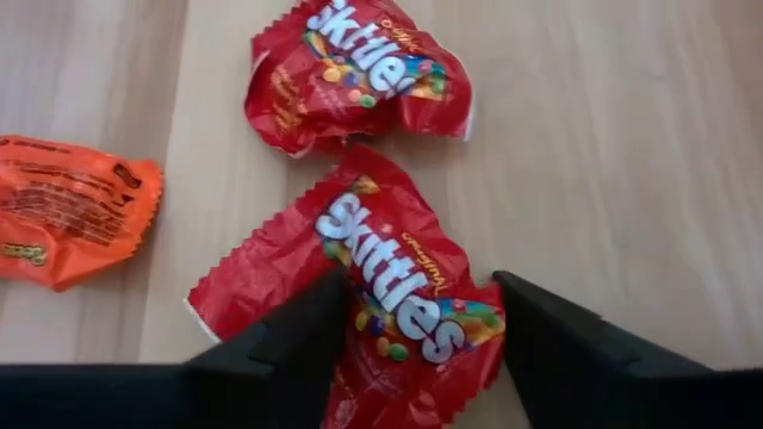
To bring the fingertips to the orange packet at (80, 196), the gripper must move 0.09 m left, 0.03 m up and 0.00 m forward.
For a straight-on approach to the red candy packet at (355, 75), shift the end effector 0.02 m left and 0.05 m up.
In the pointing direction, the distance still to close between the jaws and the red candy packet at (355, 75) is 0.01 m.
